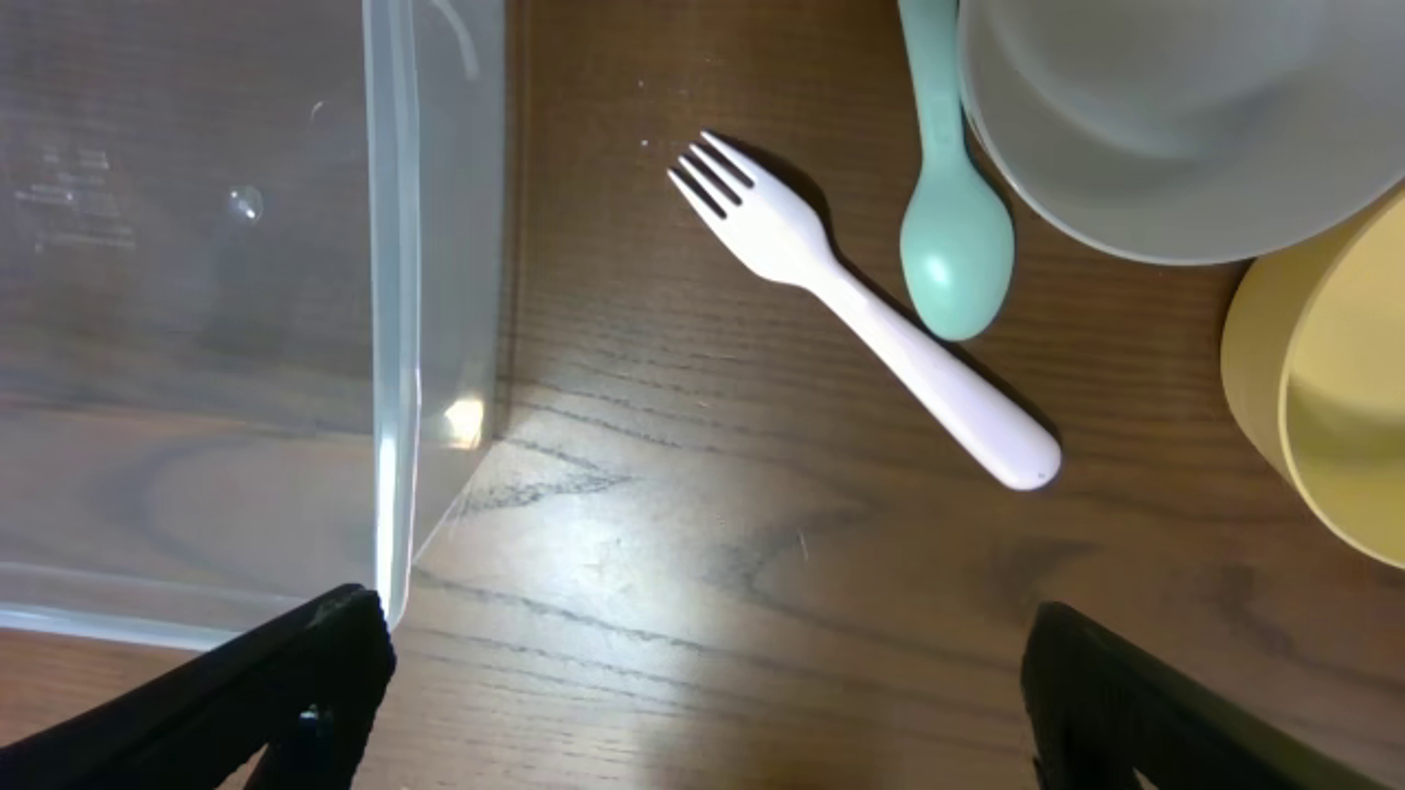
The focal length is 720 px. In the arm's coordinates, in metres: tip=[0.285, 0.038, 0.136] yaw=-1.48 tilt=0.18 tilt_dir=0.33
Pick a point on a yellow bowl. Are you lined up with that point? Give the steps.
Yellow bowl: pixel (1305, 297)
Spot straight below the gripper: (718, 383)
Error right in the picture ~ 0.148 m
Error up in the picture ~ 0.037 m
Picture right, in the arm's axes = (cos(yaw), sin(yaw)) = (cos(-1.48), sin(-1.48)) = (0.091, -0.996)
Picture up, in the arm's axes = (-sin(yaw), cos(yaw)) = (0.996, 0.091)
Move = error right * picture right + error up * picture up = 0.148 * (0.091, -0.996) + 0.037 * (0.996, 0.091) = (0.050, -0.144) m
Target = tip + move = (0.285, 0.038) + (0.050, -0.144) = (0.335, -0.106) m
Distance to move = sqrt(0.050**2 + (-0.144)**2) = 0.152 m
Lined up (within 0.02 m)? 0.152 >= 0.02, so no
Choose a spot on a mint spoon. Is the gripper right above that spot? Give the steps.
Mint spoon: pixel (958, 233)
Spot straight below the gripper: (718, 383)
Error right in the picture ~ 0.071 m
Error up in the picture ~ 0.050 m
Picture right, in the arm's axes = (cos(yaw), sin(yaw)) = (cos(-1.48), sin(-1.48)) = (0.091, -0.996)
Picture up, in the arm's axes = (-sin(yaw), cos(yaw)) = (0.996, 0.091)
Move = error right * picture right + error up * picture up = 0.071 * (0.091, -0.996) + 0.050 * (0.996, 0.091) = (0.056, -0.066) m
Target = tip + move = (0.285, 0.038) + (0.056, -0.066) = (0.341, -0.028) m
Distance to move = sqrt(0.056**2 + (-0.066)**2) = 0.087 m
Lined up (within 0.02 m)? 0.087 >= 0.02, so no
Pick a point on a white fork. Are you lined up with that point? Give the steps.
White fork: pixel (769, 229)
Spot straight below the gripper: (718, 383)
Error right in the picture ~ 0.015 m
Error up in the picture ~ 0.051 m
Picture right, in the arm's axes = (cos(yaw), sin(yaw)) = (cos(-1.48), sin(-1.48)) = (0.091, -0.996)
Picture up, in the arm's axes = (-sin(yaw), cos(yaw)) = (0.996, 0.091)
Move = error right * picture right + error up * picture up = 0.015 * (0.091, -0.996) + 0.051 * (0.996, 0.091) = (0.052, -0.010) m
Target = tip + move = (0.285, 0.038) + (0.052, -0.010) = (0.337, 0.028) m
Distance to move = sqrt(0.052**2 + (-0.010)**2) = 0.053 m
Lined up (within 0.02 m)? 0.053 >= 0.02, so no
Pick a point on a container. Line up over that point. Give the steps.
Container: pixel (251, 154)
Spot straight below the gripper: (718, 383)
Error right in the picture ~ -0.152 m
Error up in the picture ~ 0.075 m
Picture right, in the arm's axes = (cos(yaw), sin(yaw)) = (cos(-1.48), sin(-1.48)) = (0.091, -0.996)
Picture up, in the arm's axes = (-sin(yaw), cos(yaw)) = (0.996, 0.091)
Move = error right * picture right + error up * picture up = -0.152 * (0.091, -0.996) + 0.075 * (0.996, 0.091) = (0.061, 0.158) m
Target = tip + move = (0.285, 0.038) + (0.061, 0.158) = (0.346, 0.196) m
Distance to move = sqrt(0.061**2 + 0.158**2) = 0.169 m
Already lined up (within 0.02 m)? 0.169 >= 0.02, so no
